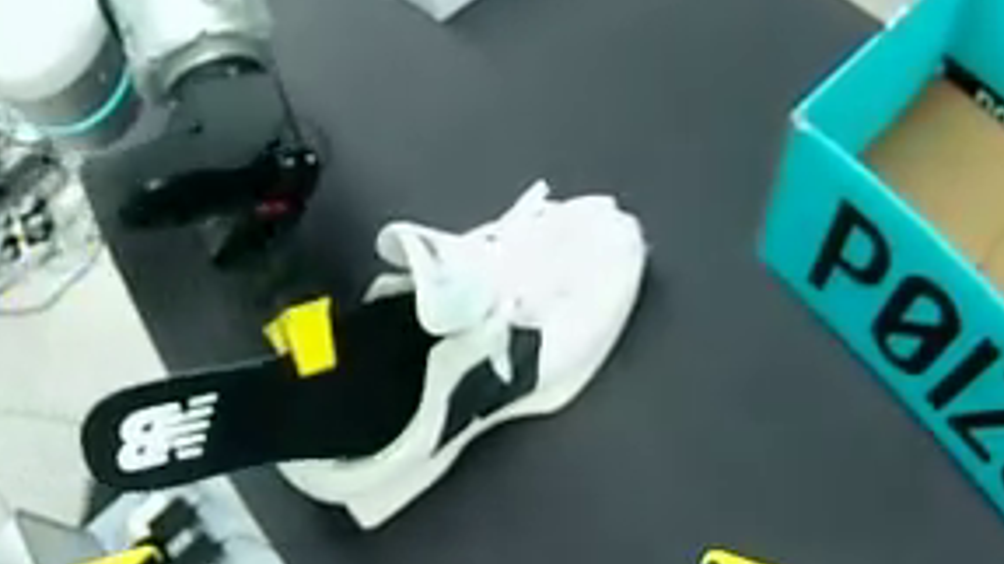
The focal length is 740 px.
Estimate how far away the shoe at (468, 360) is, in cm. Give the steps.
Physical span ≈ 22.8 cm
Endpoints: (408, 503), (542, 187)
Span in the image = √((542 − 408)² + (503 − 187)²) = 343 px
Distance from the camera = focal length × physical span ÷ span in the image = 740 × 22.8 ÷ 343 = 49.2 cm
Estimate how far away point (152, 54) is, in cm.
40.0
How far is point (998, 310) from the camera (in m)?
0.312
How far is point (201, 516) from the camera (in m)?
1.213
